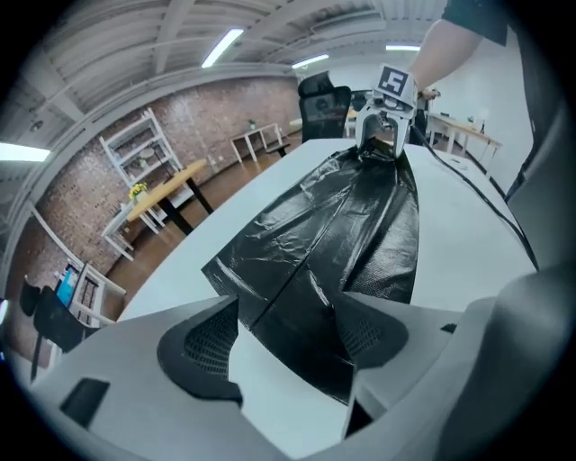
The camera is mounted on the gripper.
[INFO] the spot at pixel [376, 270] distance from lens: 121 millimeters
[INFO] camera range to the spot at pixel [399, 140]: 201 millimeters
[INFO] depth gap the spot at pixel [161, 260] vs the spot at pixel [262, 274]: 1319 millimeters
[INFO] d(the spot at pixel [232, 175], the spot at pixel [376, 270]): 3373 millimeters
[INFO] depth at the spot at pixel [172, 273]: 184 millimeters
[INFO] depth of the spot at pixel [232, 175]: 2955 millimeters
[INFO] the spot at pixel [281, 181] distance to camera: 301 millimeters
